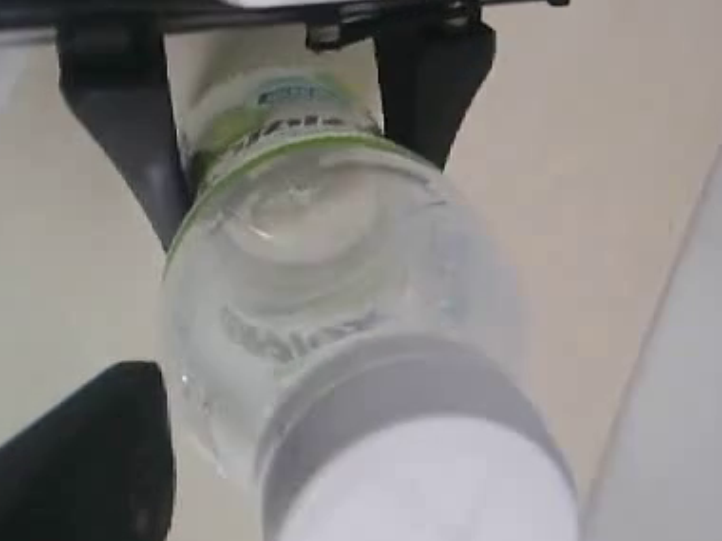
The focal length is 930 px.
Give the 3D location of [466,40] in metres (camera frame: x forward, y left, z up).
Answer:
(0.241, -0.027, 0.060)

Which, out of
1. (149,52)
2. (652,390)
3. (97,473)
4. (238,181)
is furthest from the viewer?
(652,390)

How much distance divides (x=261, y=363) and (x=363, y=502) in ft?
0.13

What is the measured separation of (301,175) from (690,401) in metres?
0.30

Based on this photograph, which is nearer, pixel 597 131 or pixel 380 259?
pixel 380 259

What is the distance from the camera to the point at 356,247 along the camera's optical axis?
16.3cm

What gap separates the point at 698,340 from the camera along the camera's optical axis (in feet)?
1.37

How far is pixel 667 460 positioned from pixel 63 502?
1.201 feet

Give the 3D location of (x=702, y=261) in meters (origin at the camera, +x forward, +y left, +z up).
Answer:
(0.429, -0.159, 0.004)

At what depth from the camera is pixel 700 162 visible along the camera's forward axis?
1.427 ft

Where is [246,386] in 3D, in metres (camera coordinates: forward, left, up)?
(0.147, 0.017, -0.017)

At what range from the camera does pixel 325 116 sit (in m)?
0.22

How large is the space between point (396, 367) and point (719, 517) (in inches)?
12.23

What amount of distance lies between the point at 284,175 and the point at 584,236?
263mm

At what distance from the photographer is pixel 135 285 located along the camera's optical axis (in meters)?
0.32

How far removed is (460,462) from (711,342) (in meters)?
0.33

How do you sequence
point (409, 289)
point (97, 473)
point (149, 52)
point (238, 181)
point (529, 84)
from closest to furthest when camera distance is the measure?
point (97, 473) → point (409, 289) → point (238, 181) → point (149, 52) → point (529, 84)

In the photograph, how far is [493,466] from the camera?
0.390 feet

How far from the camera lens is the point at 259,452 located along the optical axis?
0.13 m

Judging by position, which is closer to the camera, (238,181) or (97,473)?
(97,473)

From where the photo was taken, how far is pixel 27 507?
0.09 m

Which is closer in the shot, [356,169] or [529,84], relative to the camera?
[356,169]

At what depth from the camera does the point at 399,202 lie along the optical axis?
169 mm
